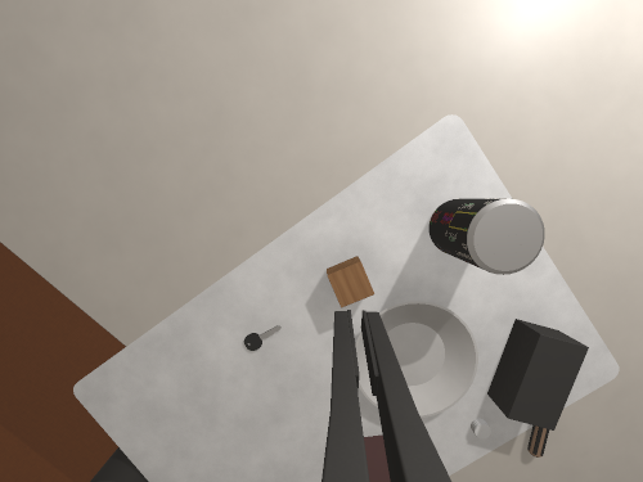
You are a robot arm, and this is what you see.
[request] How far is the can @ <489, 233> from where the picture was taken? Measure in centimetres.
[reply] Approximately 30.6 centimeters
[request] Straight-line distance, the cap @ <480, 428> to the key @ <257, 339>? Measure in centimetres.
[reply] Approximately 30.3 centimeters
[request] What is the depth value of the key @ <257, 339>? Measure in centimetres.
[reply] Approximately 44.1 centimeters
[request] does the camera sit more than 30 centimeters from pixel <328, 94>
[reply] Yes
[request] How far is the block @ <350, 282> from me, looking through this camera? Measure in centimetres.
[reply] Approximately 39.4 centimeters
[request] How far is the plate @ <427, 355> away from the screwdriver @ <538, 441>? Measure in centimetres.
[reply] Approximately 17.5 centimeters
[request] Checking: how far is the cap @ <480, 428> from my camera right now? Measure in centimetres.
[reply] Approximately 44.4 centimeters
